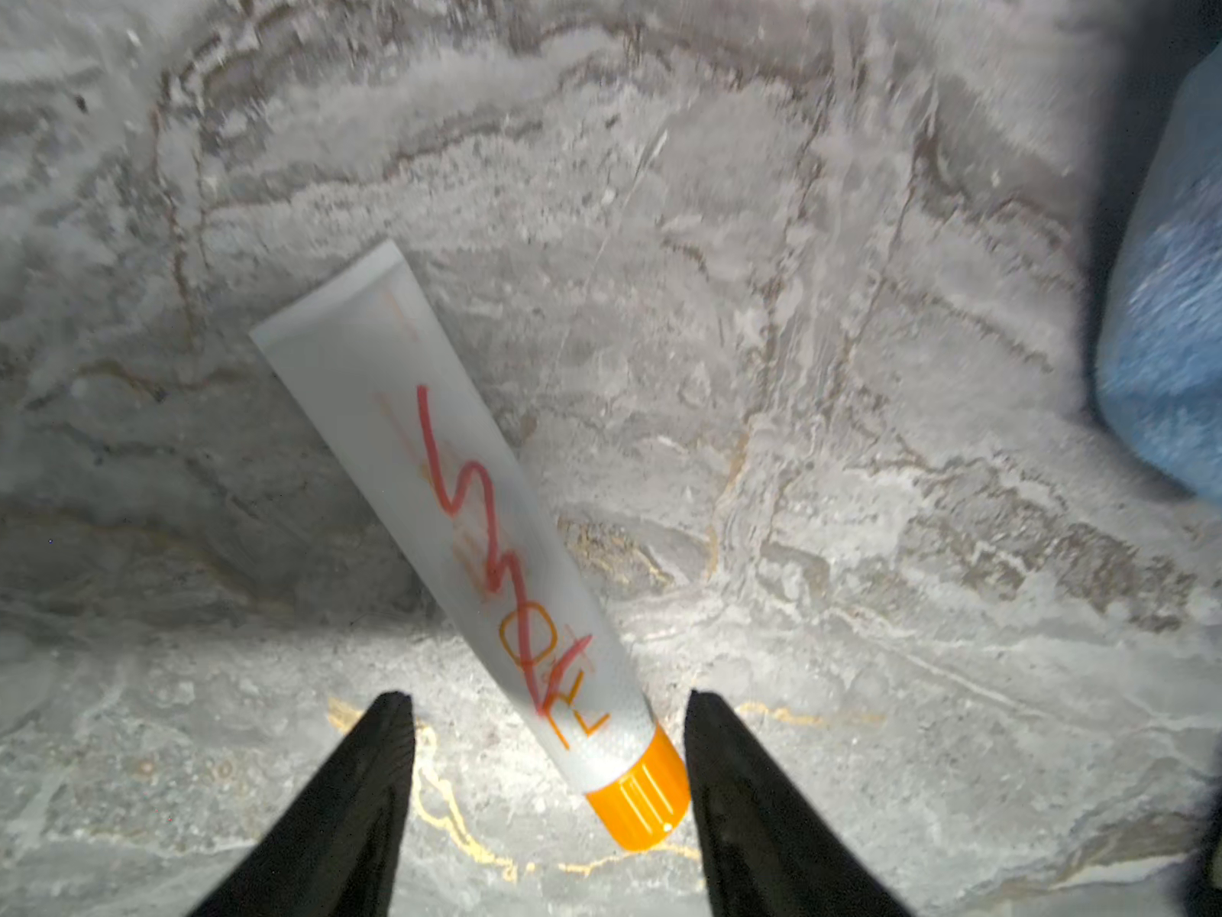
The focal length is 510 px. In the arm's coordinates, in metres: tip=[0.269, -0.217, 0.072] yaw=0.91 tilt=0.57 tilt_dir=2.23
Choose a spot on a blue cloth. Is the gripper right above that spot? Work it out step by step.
Blue cloth: pixel (1161, 341)
Where the gripper would land: (523, 632)
Gap right in the image ≈ 0.207 m
Gap up in the image ≈ 0.086 m
Image right, in the arm's axes = (cos(yaw), sin(yaw)) = (cos(0.91), sin(0.91)) = (0.614, 0.790)
Image up, in the arm's axes = (-sin(yaw), cos(yaw)) = (-0.790, 0.614)
Move = gap right × image right + gap up × image up = 0.207 × (0.614, 0.790) + 0.086 × (-0.790, 0.614) = (0.059, 0.216) m
New position = tip + move = (0.269, -0.217) + (0.059, 0.216) = (0.328, -0.001) m
Distance to move = √(0.059² + 0.216²) = 0.224 m
Lined up (within 0.02 m)? 0.224 ≥ 0.02, so no
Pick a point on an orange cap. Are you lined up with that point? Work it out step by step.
Orange cap: pixel (641, 804)
Where the gripper would land: (523, 632)
Gap right in the image ≈ 0.031 m
Gap up in the image ≈ -0.041 m
Image right, in the arm's axes = (cos(yaw), sin(yaw)) = (cos(0.91), sin(0.91)) = (0.614, 0.790)
Image up, in the arm's axes = (-sin(yaw), cos(yaw)) = (-0.790, 0.614)
Move = gap right × image right + gap up × image up = 0.031 × (0.614, 0.790) + (-0.041) × (-0.790, 0.614) = (0.051, -0.001) m
New position = tip + move = (0.269, -0.217) + (0.051, -0.001) = (0.320, -0.218) m
Distance to move = √(0.051² + (-0.001)²) = 0.051 m
Lined up (within 0.02 m)? 0.051 ≥ 0.02, so no
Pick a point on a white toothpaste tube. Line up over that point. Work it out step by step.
White toothpaste tube: pixel (357, 348)
Where the gripper would land: (523, 632)
Gap right in the image ≈ -0.053 m
Gap up in the image ≈ 0.083 m
Image right, in the arm's axes = (cos(yaw), sin(yaw)) = (cos(0.91), sin(0.91)) = (0.614, 0.790)
Image up, in the arm's axes = (-sin(yaw), cos(yaw)) = (-0.790, 0.614)
Move = gap right × image right + gap up × image up = -0.053 × (0.614, 0.790) + 0.083 × (-0.790, 0.614) = (-0.098, 0.009) m
New position = tip + move = (0.269, -0.217) + (-0.098, 0.009) = (0.171, -0.208) m
Distance to move = √((-0.098)² + 0.009²) = 0.098 m
Already lined up (within 0.02 m)? 0.098 ≥ 0.02, so no
